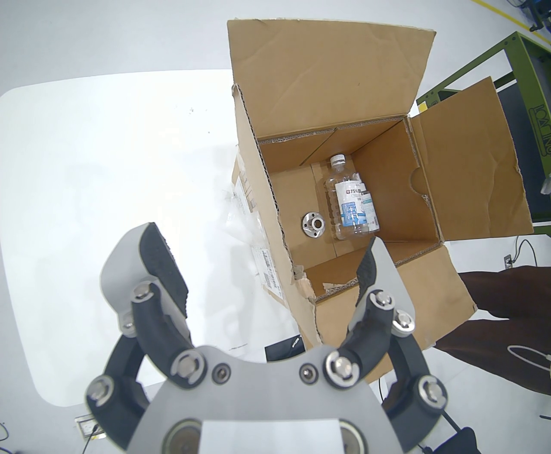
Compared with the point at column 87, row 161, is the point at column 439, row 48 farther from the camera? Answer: Yes
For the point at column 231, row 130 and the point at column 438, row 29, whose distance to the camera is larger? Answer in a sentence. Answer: The point at column 438, row 29 sits farther back.
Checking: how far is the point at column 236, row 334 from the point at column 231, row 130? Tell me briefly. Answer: roughly 41.9 centimetres
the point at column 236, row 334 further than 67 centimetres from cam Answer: No
